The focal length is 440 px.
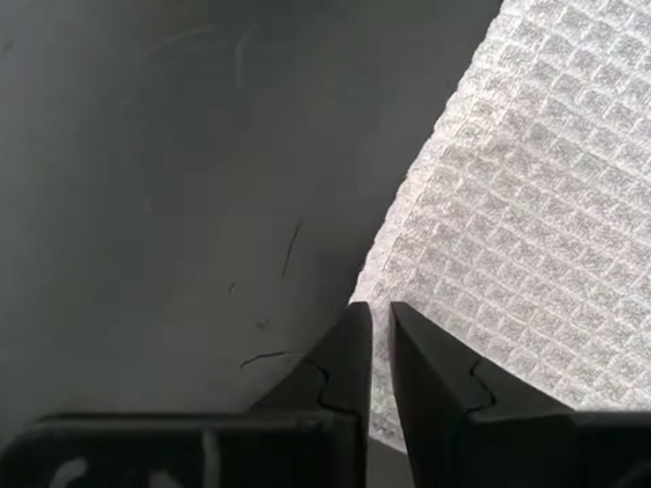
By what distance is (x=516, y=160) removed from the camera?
0.113 metres

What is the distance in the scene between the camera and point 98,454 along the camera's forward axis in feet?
0.118

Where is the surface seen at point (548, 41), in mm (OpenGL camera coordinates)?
(56, 51, -109)

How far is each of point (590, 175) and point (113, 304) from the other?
0.160 meters

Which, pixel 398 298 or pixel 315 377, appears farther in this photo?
pixel 398 298

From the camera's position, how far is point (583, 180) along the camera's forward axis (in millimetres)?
110

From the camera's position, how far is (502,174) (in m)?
0.114

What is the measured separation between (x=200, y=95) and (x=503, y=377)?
12.4cm

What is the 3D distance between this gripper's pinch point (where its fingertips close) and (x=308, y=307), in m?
0.038

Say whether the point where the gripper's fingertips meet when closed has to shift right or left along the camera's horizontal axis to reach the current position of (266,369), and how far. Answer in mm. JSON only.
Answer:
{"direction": "left", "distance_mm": 34}

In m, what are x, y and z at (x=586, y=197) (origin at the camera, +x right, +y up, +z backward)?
(0.067, 0.012, -0.110)

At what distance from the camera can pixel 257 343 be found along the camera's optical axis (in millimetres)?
148

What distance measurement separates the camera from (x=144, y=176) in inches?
6.02

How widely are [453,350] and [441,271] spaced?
46 millimetres

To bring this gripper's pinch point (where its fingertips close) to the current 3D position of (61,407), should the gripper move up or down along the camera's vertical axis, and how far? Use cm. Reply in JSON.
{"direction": "down", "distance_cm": 4.5}

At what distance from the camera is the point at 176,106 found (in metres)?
0.146

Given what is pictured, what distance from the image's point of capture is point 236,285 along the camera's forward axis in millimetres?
148

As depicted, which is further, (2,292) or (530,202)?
(2,292)

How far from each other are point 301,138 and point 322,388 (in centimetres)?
9.0

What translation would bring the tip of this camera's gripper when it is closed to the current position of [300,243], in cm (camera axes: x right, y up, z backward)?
(-2.2, 2.0, -3.1)

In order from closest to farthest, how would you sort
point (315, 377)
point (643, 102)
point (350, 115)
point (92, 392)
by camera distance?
point (315, 377), point (643, 102), point (350, 115), point (92, 392)

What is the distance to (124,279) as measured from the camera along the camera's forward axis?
160mm

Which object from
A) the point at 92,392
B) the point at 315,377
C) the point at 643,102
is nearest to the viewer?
the point at 315,377

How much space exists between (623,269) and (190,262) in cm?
13.0

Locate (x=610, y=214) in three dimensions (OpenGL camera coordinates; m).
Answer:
(0.073, 0.008, -0.110)
